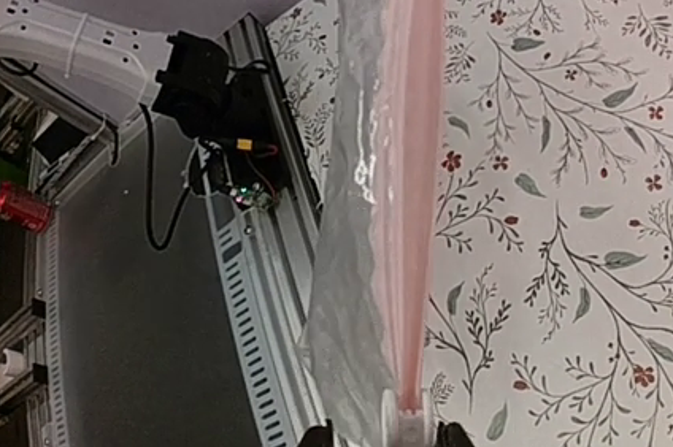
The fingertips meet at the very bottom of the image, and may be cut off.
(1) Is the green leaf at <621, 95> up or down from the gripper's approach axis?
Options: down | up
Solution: down
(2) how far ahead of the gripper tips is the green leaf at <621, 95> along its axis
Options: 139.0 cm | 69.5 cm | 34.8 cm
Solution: 34.8 cm
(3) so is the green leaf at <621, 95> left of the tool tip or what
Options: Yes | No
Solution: No
